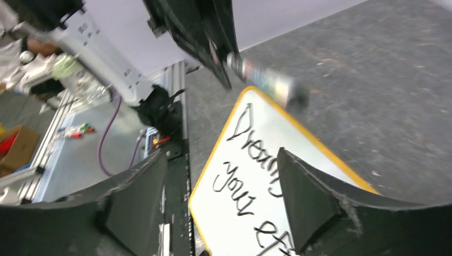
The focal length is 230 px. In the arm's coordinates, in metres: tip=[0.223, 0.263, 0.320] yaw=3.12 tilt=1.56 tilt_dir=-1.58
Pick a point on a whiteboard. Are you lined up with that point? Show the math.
Whiteboard: at (237, 208)
Spot straight below the gripper: (271, 229)
Gap right in the image ~ -0.049 m
Gap up in the image ~ 0.040 m
Image right, in the arm's axes = (cos(yaw), sin(yaw)) = (cos(3.12), sin(3.12)) = (-1.000, 0.022)
Image up, in the arm's axes = (-sin(yaw), cos(yaw)) = (-0.022, -1.000)
Move = gap right * image right + gap up * image up = -0.049 * (-1.000, 0.022) + 0.040 * (-0.022, -1.000) = (0.048, -0.041) m
Goal = tip + move = (0.223, 0.263) + (0.048, -0.041) = (0.271, 0.222) m
Length of the move = sqrt(0.048**2 + (-0.041)**2) = 0.063 m
Lined up (within 0.02 m)? 0.063 >= 0.02, so no
